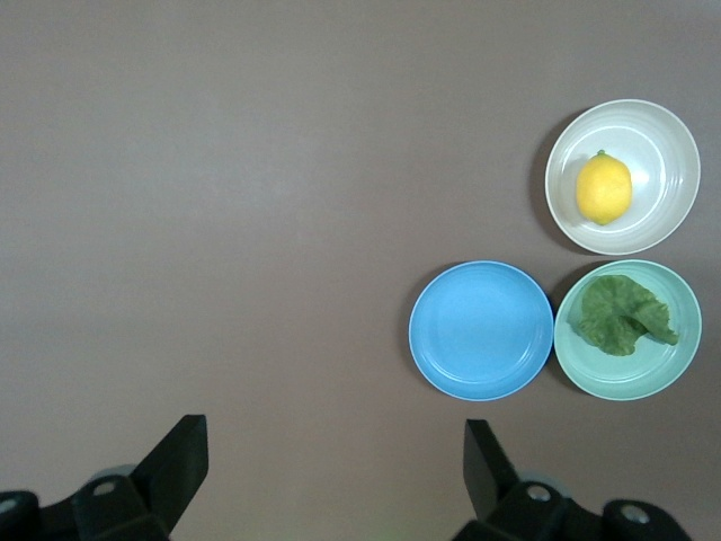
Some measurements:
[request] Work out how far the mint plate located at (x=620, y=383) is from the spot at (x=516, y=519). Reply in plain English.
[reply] I'd say 62.0 centimeters.
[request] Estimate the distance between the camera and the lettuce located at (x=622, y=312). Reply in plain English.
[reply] Depth: 59.9 centimeters.
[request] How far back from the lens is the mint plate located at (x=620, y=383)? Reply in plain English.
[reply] Roughly 61.1 centimeters.
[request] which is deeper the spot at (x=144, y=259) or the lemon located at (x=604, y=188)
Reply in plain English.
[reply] The spot at (x=144, y=259) is farther.
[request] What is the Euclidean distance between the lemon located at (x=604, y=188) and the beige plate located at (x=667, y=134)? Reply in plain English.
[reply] That's roughly 12.8 centimeters.
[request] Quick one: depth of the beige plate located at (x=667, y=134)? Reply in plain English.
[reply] About 55.6 centimeters from the camera.
